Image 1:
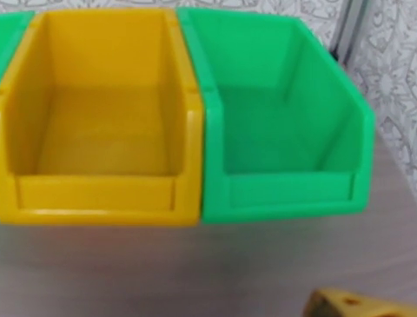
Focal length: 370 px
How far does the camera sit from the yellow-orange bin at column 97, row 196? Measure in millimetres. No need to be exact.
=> 193
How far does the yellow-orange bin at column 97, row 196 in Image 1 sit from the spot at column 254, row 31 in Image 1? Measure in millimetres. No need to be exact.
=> 207
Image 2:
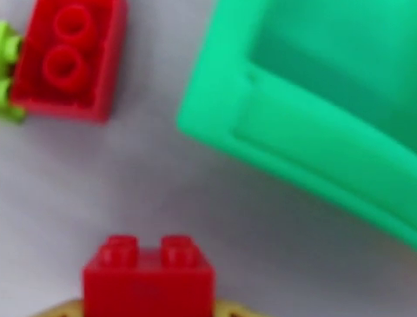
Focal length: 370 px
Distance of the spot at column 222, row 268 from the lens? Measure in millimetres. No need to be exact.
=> 131
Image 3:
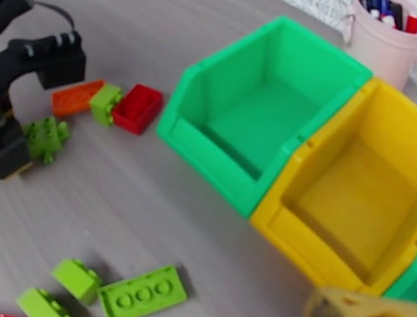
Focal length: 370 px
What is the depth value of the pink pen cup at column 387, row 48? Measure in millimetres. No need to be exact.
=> 320
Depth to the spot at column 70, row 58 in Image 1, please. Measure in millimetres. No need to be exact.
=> 295
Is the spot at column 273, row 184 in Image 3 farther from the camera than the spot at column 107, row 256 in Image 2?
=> yep
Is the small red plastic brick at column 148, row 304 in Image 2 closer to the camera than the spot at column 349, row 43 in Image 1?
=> yep
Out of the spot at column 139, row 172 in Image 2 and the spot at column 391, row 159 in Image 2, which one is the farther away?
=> spot at column 139, row 172 in Image 2
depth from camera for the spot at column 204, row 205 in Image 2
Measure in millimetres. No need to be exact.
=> 132
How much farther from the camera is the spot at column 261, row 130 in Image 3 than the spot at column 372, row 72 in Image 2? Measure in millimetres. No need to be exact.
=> 232
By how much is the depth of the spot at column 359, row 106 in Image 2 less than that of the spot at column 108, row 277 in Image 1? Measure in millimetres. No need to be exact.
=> 66
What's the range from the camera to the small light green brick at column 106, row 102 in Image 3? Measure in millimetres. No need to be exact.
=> 354
